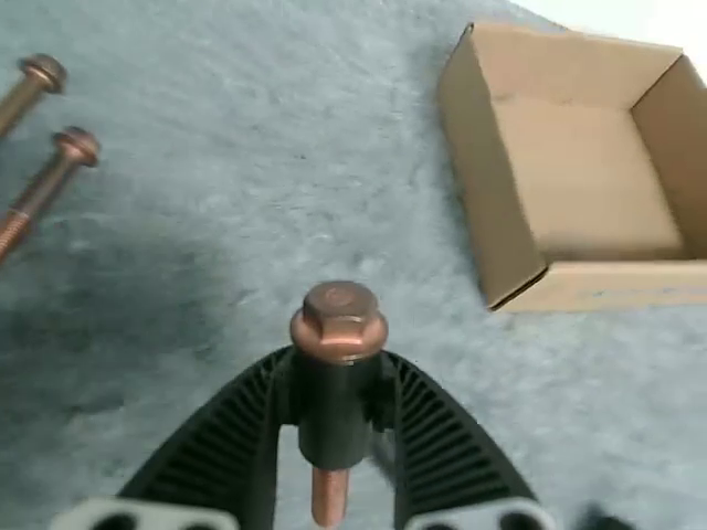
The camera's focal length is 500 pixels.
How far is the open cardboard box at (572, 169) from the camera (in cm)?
29.4
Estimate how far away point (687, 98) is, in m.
0.314
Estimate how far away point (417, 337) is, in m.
0.239
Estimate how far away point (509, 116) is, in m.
0.322
